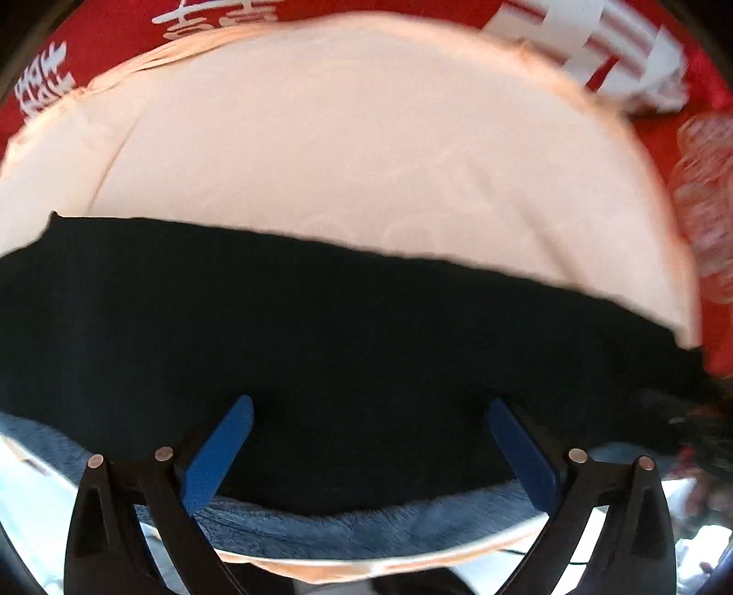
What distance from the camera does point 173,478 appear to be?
0.054 meters

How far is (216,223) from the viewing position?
0.137 m

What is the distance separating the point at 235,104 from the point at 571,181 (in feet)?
0.907

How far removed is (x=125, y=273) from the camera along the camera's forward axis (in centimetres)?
11.8

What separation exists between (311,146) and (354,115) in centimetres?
4.2

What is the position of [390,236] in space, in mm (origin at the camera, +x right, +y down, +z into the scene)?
(12, -39, 147)

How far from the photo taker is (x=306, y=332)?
0.403 feet

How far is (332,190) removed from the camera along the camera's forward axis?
14.7 centimetres

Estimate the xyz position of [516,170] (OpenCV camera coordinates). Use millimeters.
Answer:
(106, -99, 163)

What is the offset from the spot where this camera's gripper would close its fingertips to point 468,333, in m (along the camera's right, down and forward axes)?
(0.049, -0.023, 0.000)

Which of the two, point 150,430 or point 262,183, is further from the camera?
point 262,183

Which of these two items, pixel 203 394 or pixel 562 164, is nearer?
pixel 203 394

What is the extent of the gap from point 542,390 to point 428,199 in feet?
0.410

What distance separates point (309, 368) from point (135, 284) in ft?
0.364

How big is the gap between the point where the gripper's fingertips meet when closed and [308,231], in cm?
8.2

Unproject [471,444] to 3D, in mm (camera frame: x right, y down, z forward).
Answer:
(50, 65, 119)

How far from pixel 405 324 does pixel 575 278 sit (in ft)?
0.447

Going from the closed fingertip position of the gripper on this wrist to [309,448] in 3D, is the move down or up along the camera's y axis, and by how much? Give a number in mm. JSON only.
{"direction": "down", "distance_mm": 26}

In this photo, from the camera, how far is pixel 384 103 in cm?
16.5

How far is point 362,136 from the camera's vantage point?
6.11 inches

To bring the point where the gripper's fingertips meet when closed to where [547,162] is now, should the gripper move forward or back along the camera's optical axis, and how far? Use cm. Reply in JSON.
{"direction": "forward", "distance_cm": 3.9}

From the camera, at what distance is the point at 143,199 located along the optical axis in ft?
0.456

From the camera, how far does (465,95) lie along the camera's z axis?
177 millimetres

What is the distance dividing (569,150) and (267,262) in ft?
0.885
